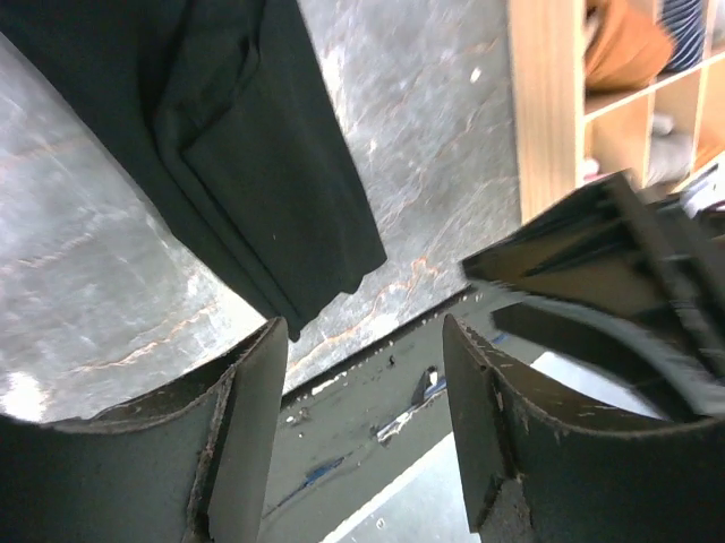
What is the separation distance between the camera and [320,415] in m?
0.282

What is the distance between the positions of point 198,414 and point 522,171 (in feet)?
1.074

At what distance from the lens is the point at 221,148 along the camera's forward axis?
0.203 metres

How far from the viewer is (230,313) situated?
8.99 inches

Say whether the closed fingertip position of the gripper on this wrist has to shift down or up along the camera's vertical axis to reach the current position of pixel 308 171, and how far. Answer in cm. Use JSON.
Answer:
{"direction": "up", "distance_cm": 7.2}

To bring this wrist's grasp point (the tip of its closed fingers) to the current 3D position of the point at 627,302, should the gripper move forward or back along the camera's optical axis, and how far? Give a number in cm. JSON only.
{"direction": "forward", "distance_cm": 1.9}

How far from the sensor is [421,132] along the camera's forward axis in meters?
0.279

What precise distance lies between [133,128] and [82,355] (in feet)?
0.327

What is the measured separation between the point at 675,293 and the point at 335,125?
17.5 cm

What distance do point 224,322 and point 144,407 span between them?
15.5 cm

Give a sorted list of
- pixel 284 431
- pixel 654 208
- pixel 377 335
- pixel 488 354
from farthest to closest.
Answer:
pixel 377 335
pixel 284 431
pixel 654 208
pixel 488 354

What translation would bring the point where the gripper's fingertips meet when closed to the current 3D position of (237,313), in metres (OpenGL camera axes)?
(-0.067, -0.003, -0.082)

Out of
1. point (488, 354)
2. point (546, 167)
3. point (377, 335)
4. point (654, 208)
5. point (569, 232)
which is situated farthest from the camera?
point (546, 167)

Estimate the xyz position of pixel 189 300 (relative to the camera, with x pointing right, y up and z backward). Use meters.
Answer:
(-0.086, -0.013, -0.214)

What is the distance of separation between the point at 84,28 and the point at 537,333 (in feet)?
0.843

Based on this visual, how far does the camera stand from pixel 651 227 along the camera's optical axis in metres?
0.170

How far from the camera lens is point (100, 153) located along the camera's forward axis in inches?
6.96

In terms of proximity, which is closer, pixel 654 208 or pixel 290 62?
pixel 654 208

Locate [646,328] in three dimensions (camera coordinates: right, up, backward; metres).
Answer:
(0.100, -0.020, -0.158)

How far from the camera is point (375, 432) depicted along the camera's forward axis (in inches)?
12.33

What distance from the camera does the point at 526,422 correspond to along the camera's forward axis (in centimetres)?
7.0

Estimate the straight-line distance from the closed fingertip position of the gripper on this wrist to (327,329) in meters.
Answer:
0.125

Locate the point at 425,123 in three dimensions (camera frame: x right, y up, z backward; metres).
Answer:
(0.036, 0.094, -0.279)

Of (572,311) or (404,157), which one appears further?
(404,157)

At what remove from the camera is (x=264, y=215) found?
8.80 inches

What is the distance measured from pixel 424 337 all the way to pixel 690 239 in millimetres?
188

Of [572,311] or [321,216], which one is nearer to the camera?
[572,311]
